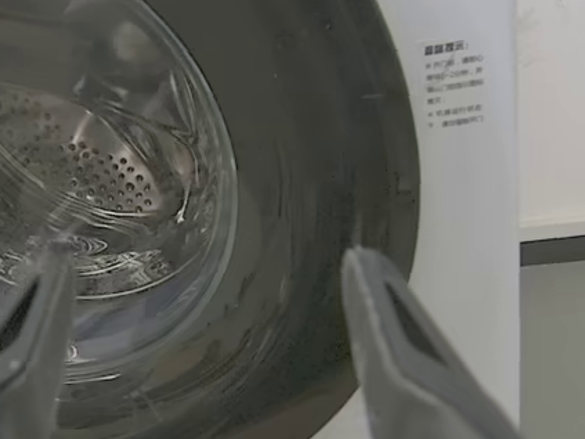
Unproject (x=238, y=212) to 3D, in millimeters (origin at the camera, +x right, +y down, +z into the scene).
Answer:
(-33, -5, 407)

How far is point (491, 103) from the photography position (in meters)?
0.39

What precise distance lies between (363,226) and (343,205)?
0.01 m

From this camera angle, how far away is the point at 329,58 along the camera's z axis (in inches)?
13.47

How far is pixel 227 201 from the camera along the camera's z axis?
0.41m

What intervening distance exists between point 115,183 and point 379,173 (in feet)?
0.65

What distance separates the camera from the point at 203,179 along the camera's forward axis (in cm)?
43.4

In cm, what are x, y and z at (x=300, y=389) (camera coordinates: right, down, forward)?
(0.4, 10.6, 43.1)

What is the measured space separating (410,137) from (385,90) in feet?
0.09

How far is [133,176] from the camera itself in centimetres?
46.5

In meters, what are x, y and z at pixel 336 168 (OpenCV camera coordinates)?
(0.022, -0.027, 0.367)

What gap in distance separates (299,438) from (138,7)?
28.2 cm

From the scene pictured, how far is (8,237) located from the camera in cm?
49.5

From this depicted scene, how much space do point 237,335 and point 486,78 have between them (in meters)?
0.21

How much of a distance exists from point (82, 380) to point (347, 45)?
29.7 centimetres

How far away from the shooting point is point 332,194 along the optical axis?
0.38m

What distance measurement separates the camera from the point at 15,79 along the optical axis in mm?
431

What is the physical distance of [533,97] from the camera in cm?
99.9
